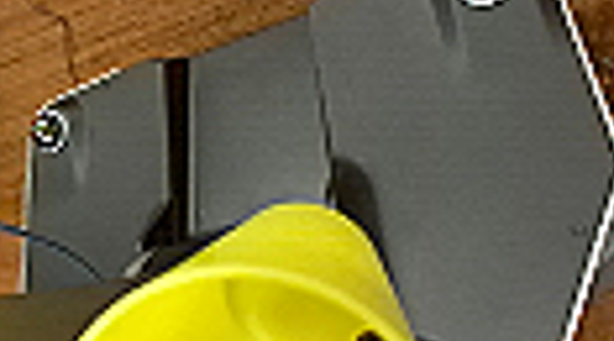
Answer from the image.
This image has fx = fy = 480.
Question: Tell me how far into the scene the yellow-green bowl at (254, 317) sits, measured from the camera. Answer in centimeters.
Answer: 16.8

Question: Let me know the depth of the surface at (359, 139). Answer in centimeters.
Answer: 44.4

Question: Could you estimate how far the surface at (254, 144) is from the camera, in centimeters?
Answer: 53.9

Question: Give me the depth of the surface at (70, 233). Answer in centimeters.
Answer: 58.3

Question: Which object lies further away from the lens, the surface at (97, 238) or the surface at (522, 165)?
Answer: surface at (97, 238)

